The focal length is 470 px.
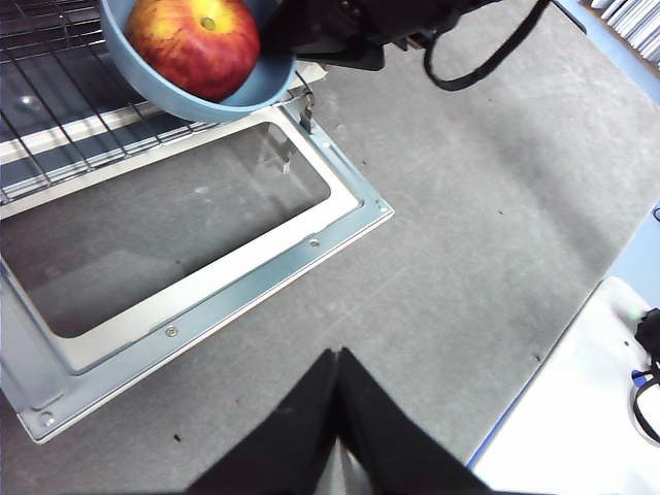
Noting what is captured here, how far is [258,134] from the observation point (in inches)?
17.63

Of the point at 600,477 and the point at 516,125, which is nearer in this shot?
the point at 600,477

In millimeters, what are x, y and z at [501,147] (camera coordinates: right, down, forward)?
(205, -126, 589)

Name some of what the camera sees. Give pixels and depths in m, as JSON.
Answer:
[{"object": "blue bowl", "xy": [229, 112], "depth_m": 0.283}, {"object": "red apple", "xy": [196, 41], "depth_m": 0.268}, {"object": "oven door", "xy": [206, 278], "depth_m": 0.313}]

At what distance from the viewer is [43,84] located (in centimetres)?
37.2

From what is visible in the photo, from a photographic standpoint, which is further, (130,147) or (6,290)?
(130,147)

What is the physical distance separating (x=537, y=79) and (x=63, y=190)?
66.0 centimetres

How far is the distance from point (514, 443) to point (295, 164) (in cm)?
31.1

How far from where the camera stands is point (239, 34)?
11.15 inches

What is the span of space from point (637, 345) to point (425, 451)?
1.737 feet

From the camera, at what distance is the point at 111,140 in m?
0.335

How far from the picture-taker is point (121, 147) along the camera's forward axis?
323 millimetres

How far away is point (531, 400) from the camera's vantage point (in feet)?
1.365

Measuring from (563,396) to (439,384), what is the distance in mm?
131

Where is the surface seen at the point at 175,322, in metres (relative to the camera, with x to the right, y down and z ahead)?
(-0.100, 0.046, 0.291)

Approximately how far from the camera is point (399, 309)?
1.349 feet

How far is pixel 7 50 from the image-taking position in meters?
0.357
